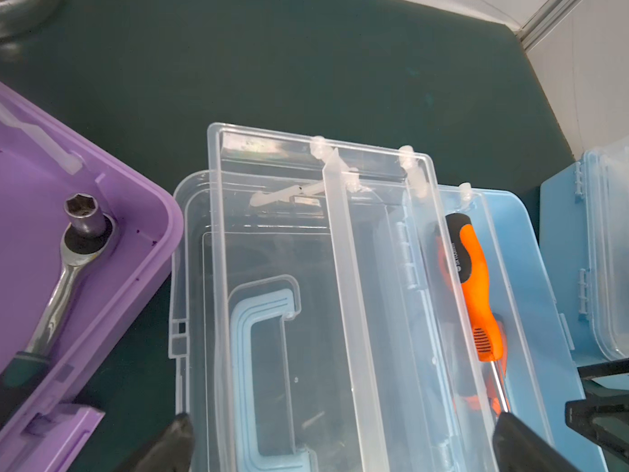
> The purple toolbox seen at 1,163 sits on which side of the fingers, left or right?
left
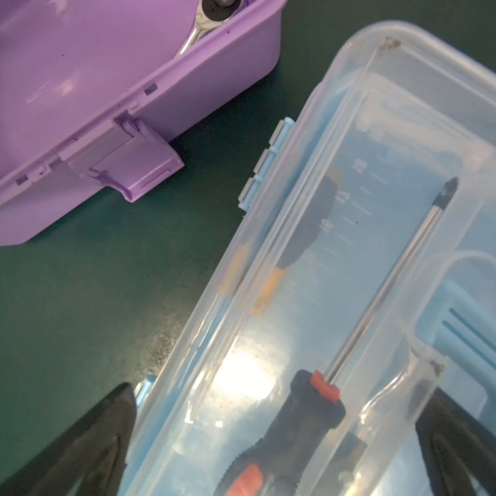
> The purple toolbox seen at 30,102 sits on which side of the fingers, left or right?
left
